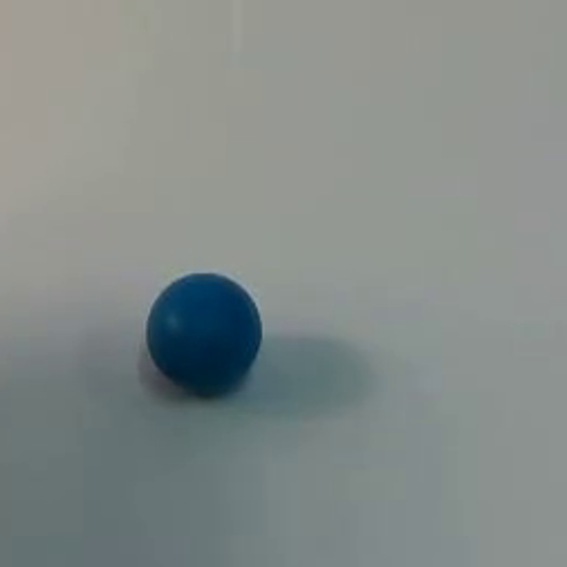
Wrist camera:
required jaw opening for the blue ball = 0.040 metres
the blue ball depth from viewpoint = 0.466 metres
